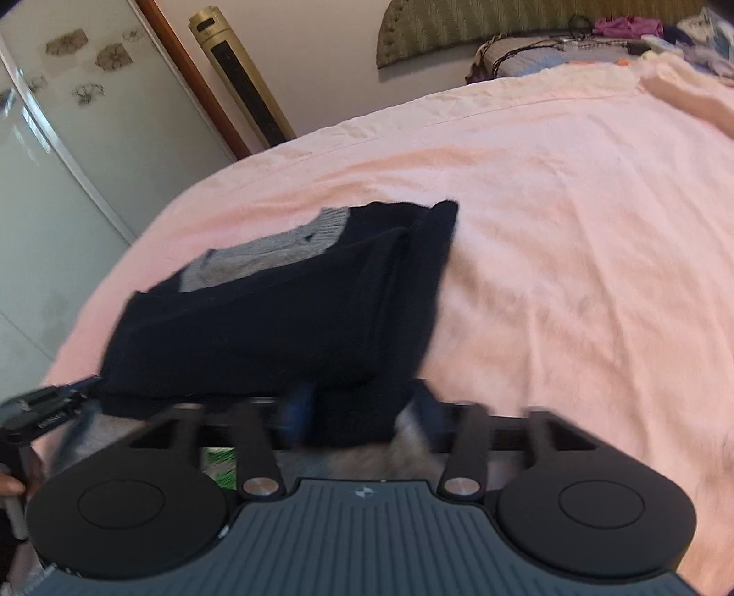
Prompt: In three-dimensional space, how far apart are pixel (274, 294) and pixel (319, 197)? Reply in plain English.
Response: The segment joining pixel (274, 294) and pixel (319, 197) has a length of 5.8 in.

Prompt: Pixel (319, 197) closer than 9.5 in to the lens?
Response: No.

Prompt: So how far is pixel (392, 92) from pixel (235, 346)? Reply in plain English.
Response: Straight-line distance, pixel (392, 92) to pixel (235, 346): 50.6 in.

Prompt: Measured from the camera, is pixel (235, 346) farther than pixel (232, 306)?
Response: No.

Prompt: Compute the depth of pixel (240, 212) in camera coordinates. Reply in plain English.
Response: Pixel (240, 212) is at a depth of 16.0 in.

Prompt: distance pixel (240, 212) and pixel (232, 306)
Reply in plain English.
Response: Pixel (232, 306) lies at a distance from pixel (240, 212) of about 8.3 in.

